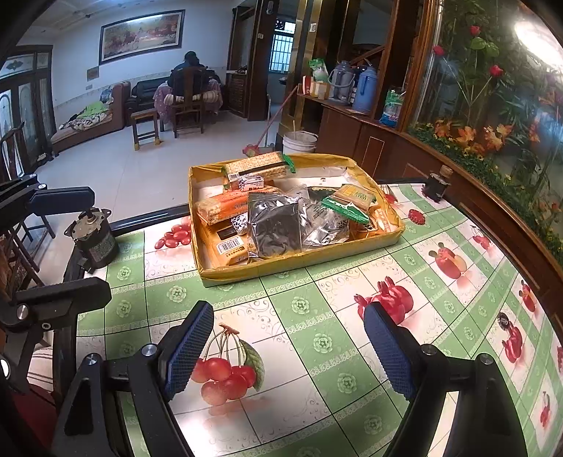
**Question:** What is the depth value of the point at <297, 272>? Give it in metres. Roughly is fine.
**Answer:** Approximately 0.27m.

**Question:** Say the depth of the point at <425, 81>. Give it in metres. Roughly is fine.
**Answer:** Approximately 0.94m.

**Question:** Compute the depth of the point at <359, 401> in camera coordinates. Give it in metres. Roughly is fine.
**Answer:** Approximately 0.15m.

